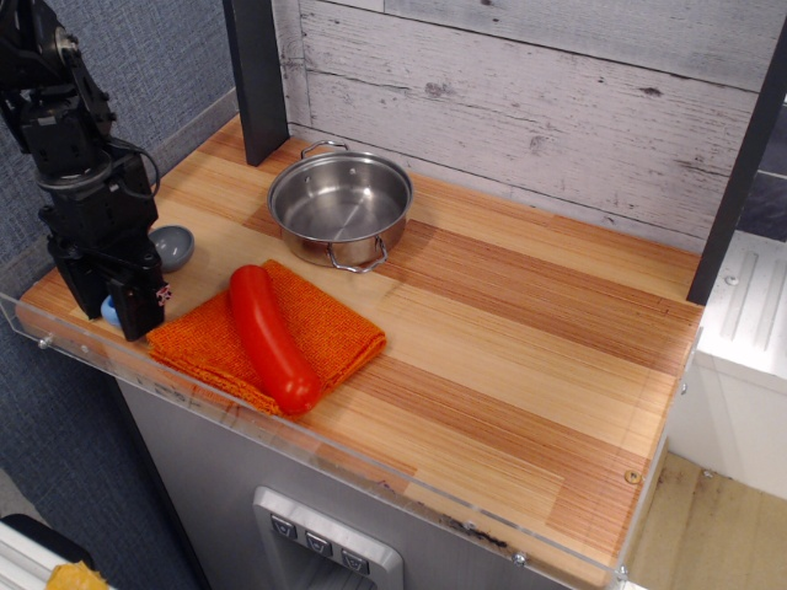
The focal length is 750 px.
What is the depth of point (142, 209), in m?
0.439
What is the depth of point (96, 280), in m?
0.472
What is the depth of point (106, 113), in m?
0.411
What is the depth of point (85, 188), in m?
0.397
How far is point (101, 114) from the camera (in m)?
0.399
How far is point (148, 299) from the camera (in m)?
0.429
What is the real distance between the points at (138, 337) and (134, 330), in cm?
0.7
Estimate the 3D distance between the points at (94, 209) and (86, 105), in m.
0.059
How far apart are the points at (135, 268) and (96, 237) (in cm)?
2.7
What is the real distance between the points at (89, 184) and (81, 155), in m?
0.016
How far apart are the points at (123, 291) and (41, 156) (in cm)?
8.4
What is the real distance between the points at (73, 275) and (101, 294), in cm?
2.6
